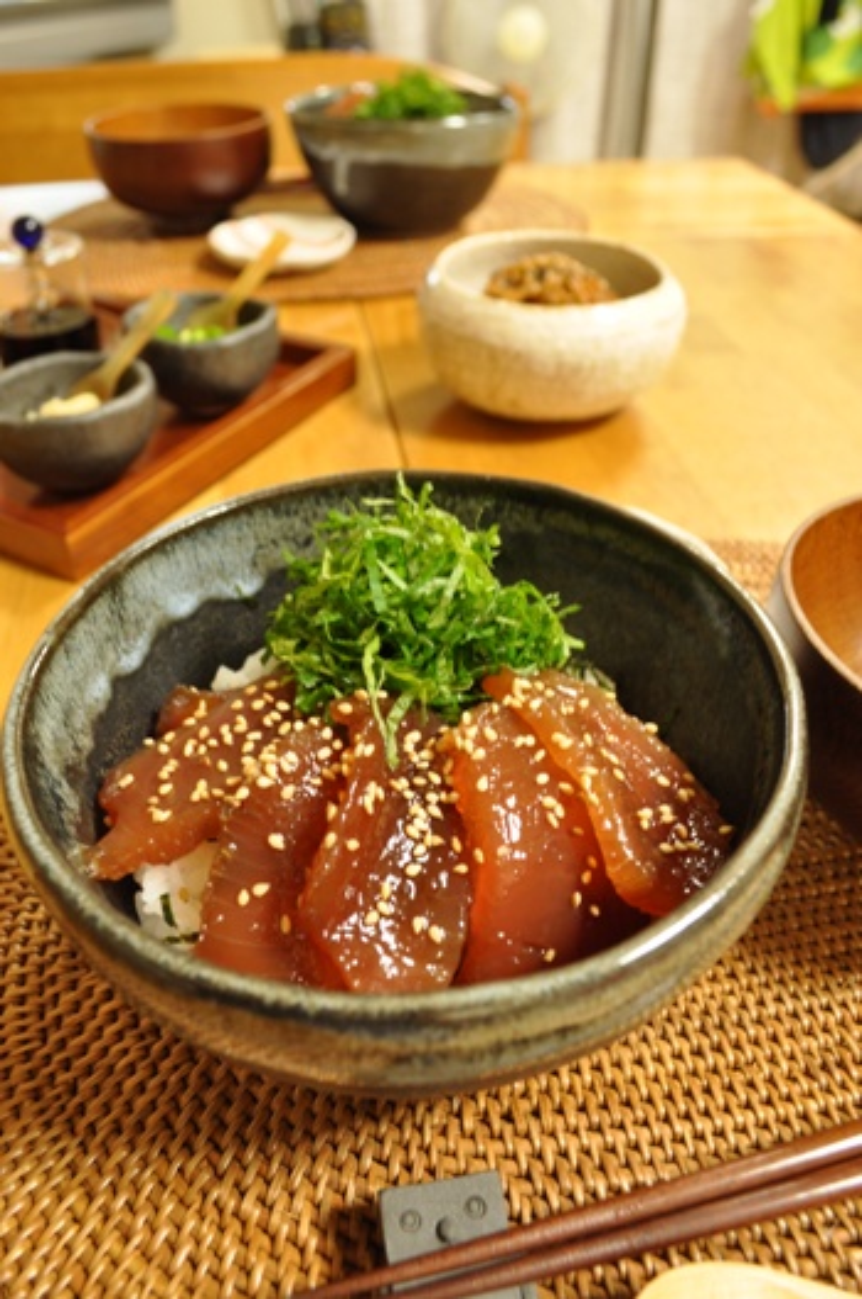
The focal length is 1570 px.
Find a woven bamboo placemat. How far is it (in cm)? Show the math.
Location: (343, 279)
Edges: (92, 260), (584, 225)
Size in pixels = √((584 − 92)² + (260 − 225)²) = 493 px
Physical size ≈ 30.3 cm
Distance = focal length × physical size / size in pixels = 1570 × 30.3 / 493 = 96.5 cm
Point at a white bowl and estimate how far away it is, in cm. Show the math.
Location: (550, 333)
Edges: (422, 321), (680, 333)
Size in pixels = √((680 − 422)² + (333 − 321)²) = 258 px
Physical size ≈ 11.9 cm
Distance = focal length × physical size / size in pixels = 1570 × 11.9 / 258 = 72.4 cm
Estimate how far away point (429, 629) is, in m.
0.505
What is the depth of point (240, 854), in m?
0.465
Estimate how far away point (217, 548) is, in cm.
53.5
